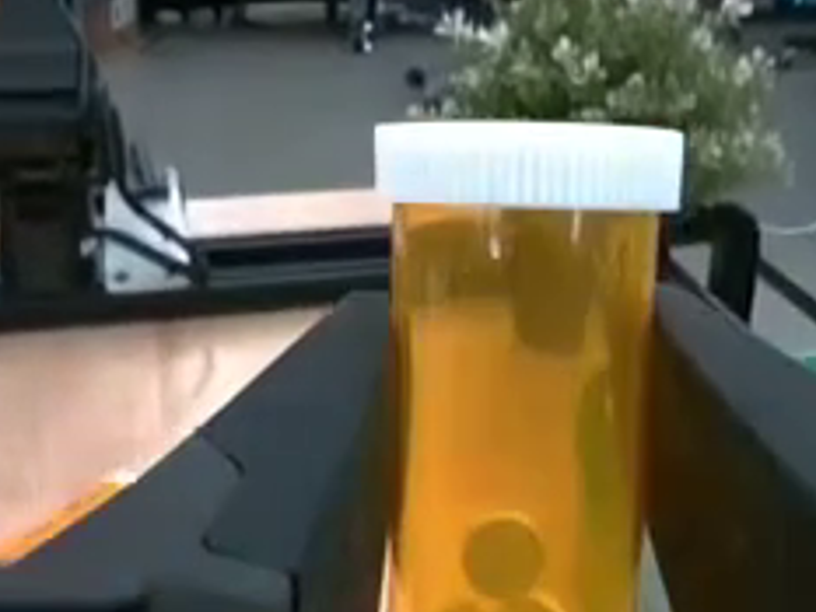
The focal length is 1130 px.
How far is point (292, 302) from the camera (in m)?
0.68
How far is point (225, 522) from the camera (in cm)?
6.2
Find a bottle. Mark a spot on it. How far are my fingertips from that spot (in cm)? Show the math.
Where the fingertips would meet: pixel (501, 332), depth ≈ 10.9 cm
Bottle: pixel (520, 449), depth ≈ 8.8 cm
Forward = object depth − fingertip depth = 8.8 − 10.9 = -2.1 cm
Right of the fingertips ≈ -0.1 cm
Down from the fingertips ≈ 0.6 cm
Straight-line distance = √(forward² + right² + down²) = √((-2.1)² + (-0.1)² + 0.6²) = 2.2 cm
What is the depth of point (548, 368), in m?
0.09
